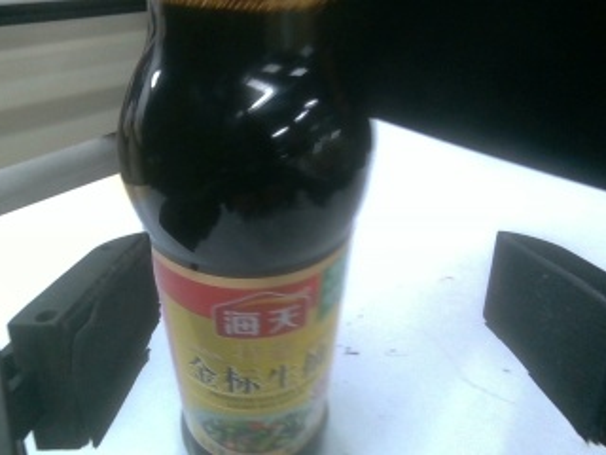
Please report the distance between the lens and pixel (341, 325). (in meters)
about 0.261 m
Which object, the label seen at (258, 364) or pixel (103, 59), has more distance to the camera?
pixel (103, 59)
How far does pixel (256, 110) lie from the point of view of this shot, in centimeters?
about 8.3 cm
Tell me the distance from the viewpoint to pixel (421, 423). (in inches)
about 8.3 in
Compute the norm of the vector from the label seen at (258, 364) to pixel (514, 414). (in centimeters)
about 16.8 cm
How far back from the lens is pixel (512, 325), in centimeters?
about 9.4 cm
